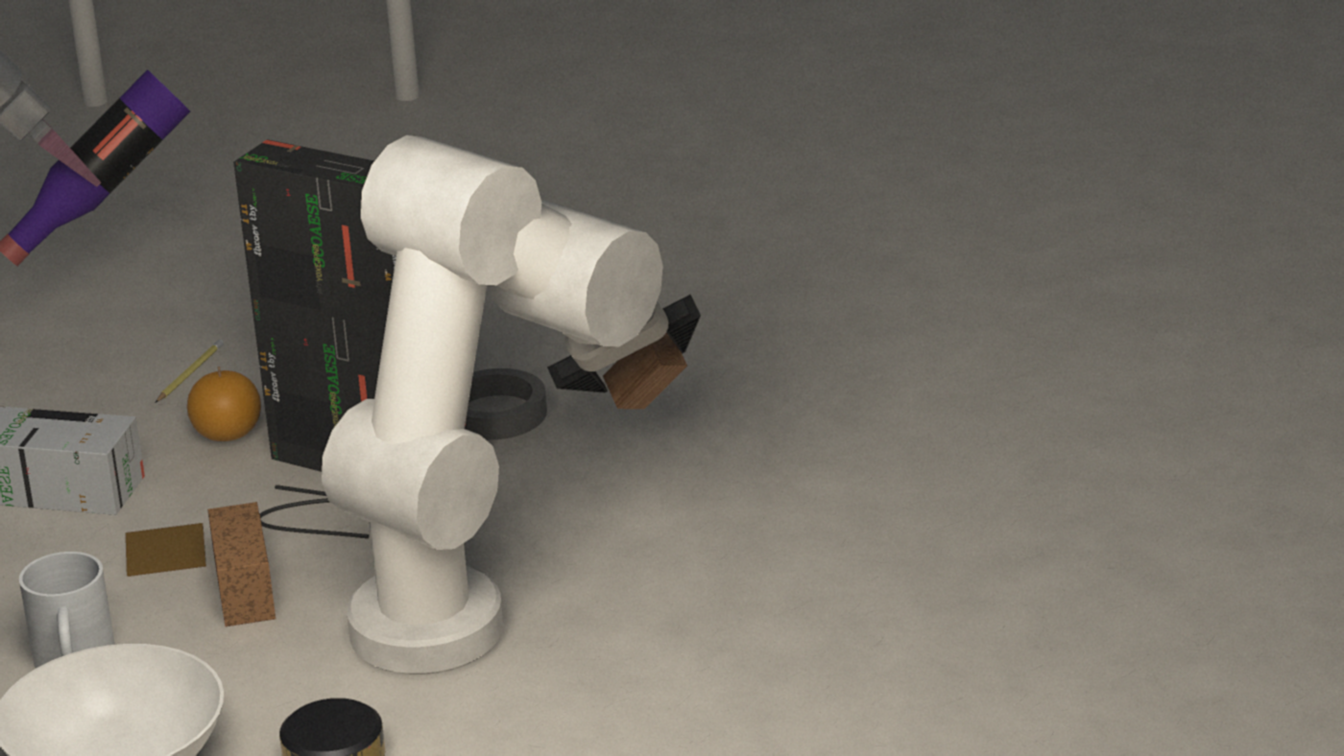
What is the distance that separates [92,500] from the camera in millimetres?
3041

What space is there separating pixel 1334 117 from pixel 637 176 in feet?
2.62

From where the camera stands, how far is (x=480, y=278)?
2.67 meters

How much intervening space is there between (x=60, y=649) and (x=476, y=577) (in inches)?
14.39

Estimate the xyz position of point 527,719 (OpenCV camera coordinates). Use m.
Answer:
(-0.121, 0.286, 2.716)

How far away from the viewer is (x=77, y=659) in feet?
8.96

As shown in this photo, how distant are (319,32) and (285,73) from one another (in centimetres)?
12.9

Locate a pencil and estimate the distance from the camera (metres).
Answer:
(190, 369), 3.277 metres

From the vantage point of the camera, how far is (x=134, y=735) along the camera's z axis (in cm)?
271.7

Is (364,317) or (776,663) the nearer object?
(776,663)

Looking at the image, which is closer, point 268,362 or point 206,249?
point 268,362

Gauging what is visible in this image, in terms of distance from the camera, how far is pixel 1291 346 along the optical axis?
3215mm

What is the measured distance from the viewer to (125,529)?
3020mm

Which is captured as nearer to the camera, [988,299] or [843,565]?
[843,565]

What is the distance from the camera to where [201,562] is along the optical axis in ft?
9.69

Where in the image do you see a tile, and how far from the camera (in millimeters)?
[165, 550], 2975 millimeters

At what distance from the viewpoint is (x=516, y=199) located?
2681 millimetres

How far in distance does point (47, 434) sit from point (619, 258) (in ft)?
2.15

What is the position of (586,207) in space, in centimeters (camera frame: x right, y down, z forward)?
(-9.5, -18.8, 357.5)
